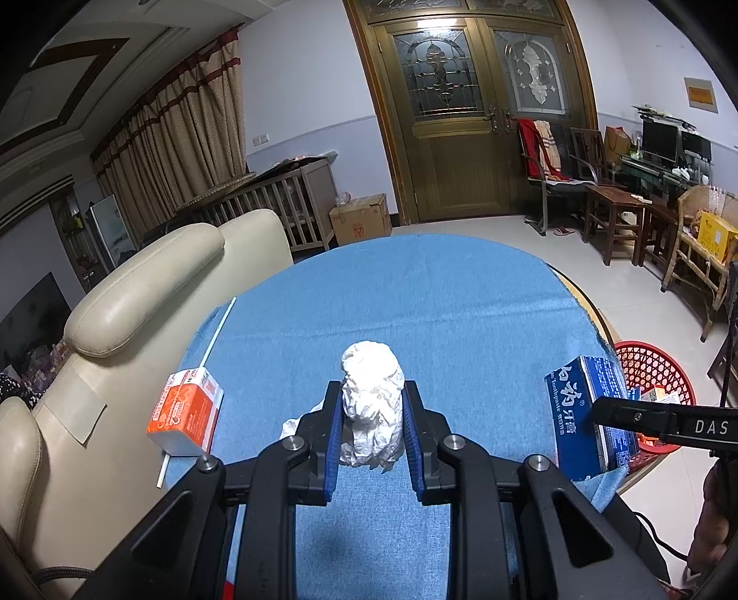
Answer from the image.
Which is closer to the camera if you compare the white tissue @ 375,380 and the orange carton @ 185,413? Reply in plain English.
The white tissue is the nearer one.
Do you know how wide the white tissue @ 375,380 is? A rough figure will do. Reply in plain English.
0.02 m wide.
